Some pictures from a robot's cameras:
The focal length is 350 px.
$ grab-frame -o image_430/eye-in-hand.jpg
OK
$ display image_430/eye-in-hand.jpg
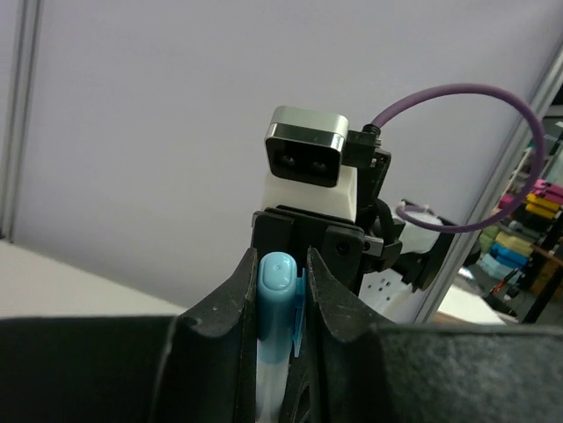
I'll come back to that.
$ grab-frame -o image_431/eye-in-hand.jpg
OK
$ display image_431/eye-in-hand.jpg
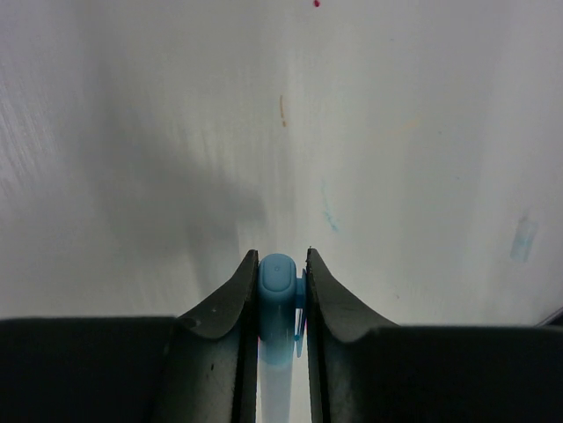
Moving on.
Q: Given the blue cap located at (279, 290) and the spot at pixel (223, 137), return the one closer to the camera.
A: I'd say the blue cap located at (279, 290).
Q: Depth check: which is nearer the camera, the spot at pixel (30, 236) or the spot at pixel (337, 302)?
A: The closer one is the spot at pixel (337, 302).
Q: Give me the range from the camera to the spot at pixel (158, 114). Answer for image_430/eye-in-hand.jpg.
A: 29.1 inches.
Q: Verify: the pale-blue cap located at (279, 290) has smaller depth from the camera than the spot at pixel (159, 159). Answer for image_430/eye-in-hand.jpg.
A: Yes.
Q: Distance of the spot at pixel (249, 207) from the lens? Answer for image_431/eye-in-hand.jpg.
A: I'd estimate 6.3 inches.
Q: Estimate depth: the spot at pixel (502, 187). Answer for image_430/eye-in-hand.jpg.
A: Roughly 27.6 inches from the viewpoint.
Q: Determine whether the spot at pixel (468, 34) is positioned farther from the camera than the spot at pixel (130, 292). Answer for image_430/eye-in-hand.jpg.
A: No.
